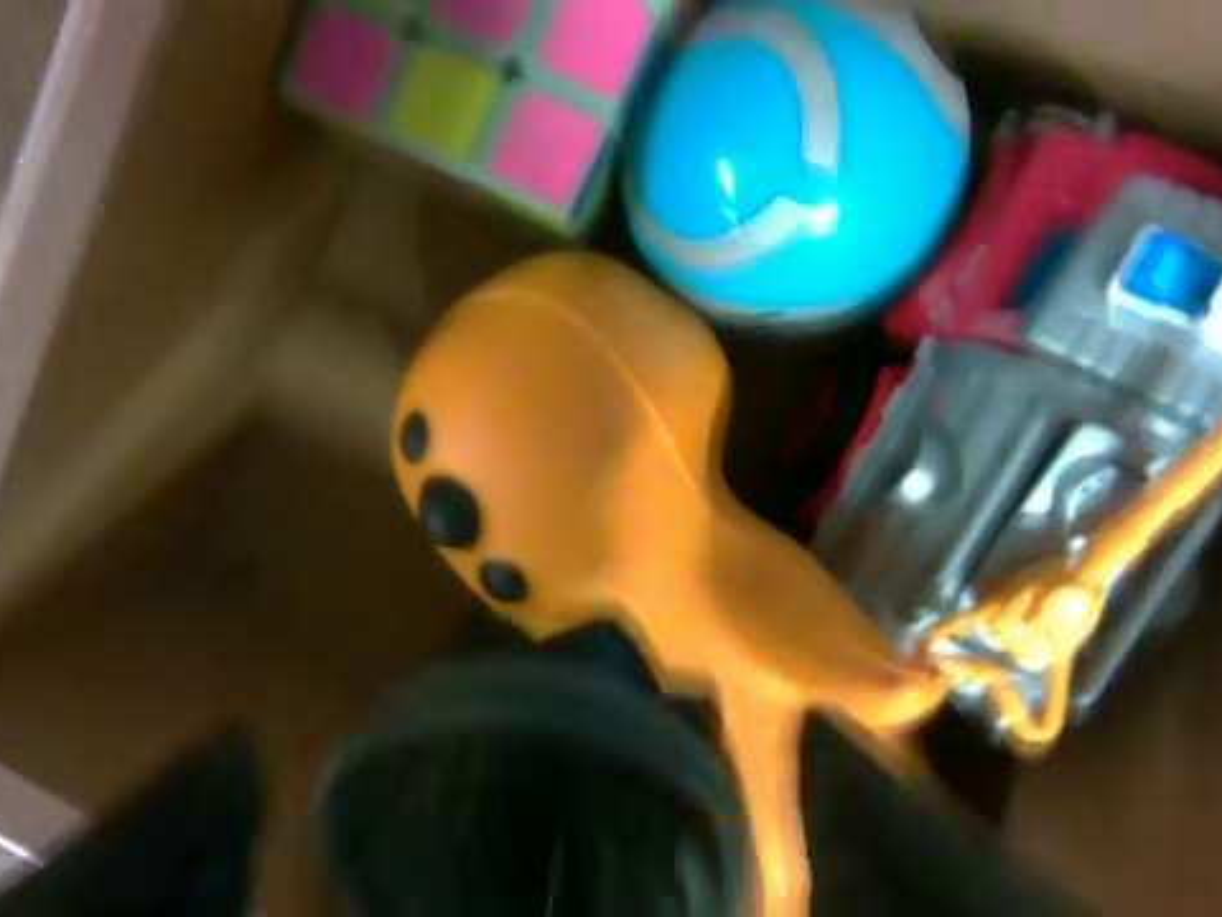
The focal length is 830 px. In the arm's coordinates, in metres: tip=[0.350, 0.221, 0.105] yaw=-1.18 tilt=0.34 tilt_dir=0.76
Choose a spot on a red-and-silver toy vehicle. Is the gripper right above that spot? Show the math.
Red-and-silver toy vehicle: at (1073, 360)
Going straight down, the gripper lands at: (538, 636)
Error right in the image ≈ 0.077 m
Error up in the image ≈ 0.046 m
Image right, in the arm's axes = (cos(yaw), sin(yaw)) = (cos(-1.18), sin(-1.18)) = (0.381, -0.925)
Image up, in the arm's axes = (-sin(yaw), cos(yaw)) = (0.925, 0.381)
Move = error right × image right + error up × image up = 0.077 × (0.381, -0.925) + 0.046 × (0.925, 0.381) = (0.072, -0.054) m
Goal = tip + move = (0.350, 0.221) + (0.072, -0.054) = (0.422, 0.167) m
Distance to move = √(0.072² + (-0.054)²) = 0.090 m
Lined up (within 0.02 m)? 0.090 ≥ 0.02, so no
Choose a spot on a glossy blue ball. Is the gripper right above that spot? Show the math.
Glossy blue ball: at (793, 138)
Going straight down, the gripper lands at: (538, 636)
Error right in the image ≈ 0.039 m
Error up in the image ≈ 0.080 m
Image right, in the arm's axes = (cos(yaw), sin(yaw)) = (cos(-1.18), sin(-1.18)) = (0.381, -0.925)
Image up, in the arm's axes = (-sin(yaw), cos(yaw)) = (0.925, 0.381)
Move = error right × image right + error up × image up = 0.039 × (0.381, -0.925) + 0.080 × (0.925, 0.381) = (0.089, -0.006) m
Goal = tip + move = (0.350, 0.221) + (0.089, -0.006) = (0.439, 0.215) m
Distance to move = √(0.089² + (-0.006)²) = 0.089 m
Lined up (within 0.02 m)? 0.089 ≥ 0.02, so no
